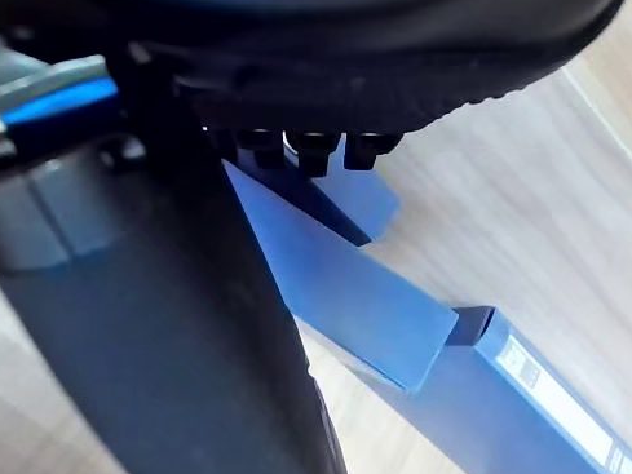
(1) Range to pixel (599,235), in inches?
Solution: about 7.6 inches
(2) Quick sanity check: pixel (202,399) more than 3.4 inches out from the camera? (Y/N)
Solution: N
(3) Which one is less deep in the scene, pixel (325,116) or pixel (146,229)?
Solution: pixel (146,229)
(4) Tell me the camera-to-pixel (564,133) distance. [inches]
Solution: about 6.5 inches
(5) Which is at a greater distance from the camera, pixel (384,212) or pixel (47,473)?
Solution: pixel (47,473)
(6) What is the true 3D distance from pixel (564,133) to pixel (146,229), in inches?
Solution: about 6.9 inches
